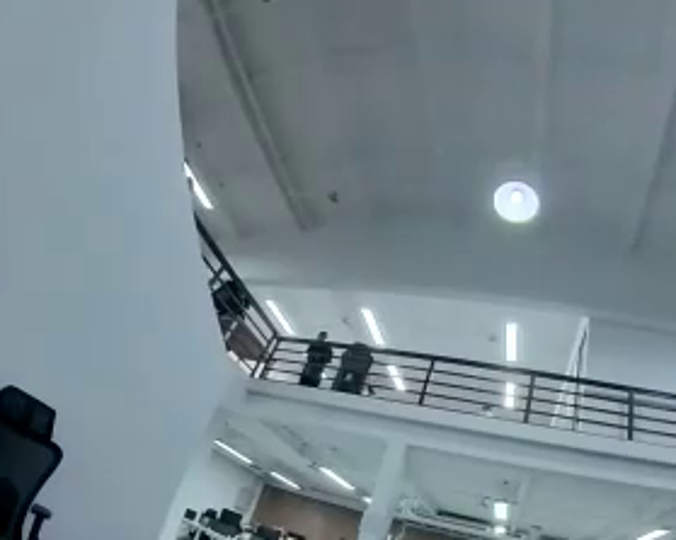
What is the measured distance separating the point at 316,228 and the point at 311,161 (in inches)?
42.53

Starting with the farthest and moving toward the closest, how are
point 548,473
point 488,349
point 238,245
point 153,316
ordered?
point 238,245
point 488,349
point 548,473
point 153,316

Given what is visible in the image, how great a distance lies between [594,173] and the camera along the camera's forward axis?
3.786 metres

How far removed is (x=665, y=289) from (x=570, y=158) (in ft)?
7.165

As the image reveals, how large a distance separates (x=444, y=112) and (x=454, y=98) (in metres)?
0.206

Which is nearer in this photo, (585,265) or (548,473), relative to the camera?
(548,473)

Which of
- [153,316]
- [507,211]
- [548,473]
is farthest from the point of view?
[507,211]

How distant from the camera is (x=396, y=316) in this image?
5.786 m

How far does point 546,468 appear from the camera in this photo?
9.433 ft

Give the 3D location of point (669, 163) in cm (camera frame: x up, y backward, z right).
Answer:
(155.2, -319.9, 346.3)

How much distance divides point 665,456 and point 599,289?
2388 millimetres

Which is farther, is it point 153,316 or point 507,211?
point 507,211

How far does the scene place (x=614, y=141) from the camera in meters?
3.505

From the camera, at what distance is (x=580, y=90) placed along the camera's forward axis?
3.468 m

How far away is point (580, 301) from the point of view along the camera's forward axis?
4.156 m

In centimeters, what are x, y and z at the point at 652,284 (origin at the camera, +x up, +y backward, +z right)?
(13.0, -378.2, 403.6)

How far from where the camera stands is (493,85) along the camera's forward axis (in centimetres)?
395.1

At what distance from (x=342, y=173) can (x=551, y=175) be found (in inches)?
108.07

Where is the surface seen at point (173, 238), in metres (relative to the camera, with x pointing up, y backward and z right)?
(0.231, -2.487, -1.032)

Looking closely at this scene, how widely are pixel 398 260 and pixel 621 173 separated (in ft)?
10.315

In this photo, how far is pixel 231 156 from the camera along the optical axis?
229.24 inches

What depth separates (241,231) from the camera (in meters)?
6.652

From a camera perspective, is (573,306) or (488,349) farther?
(488,349)
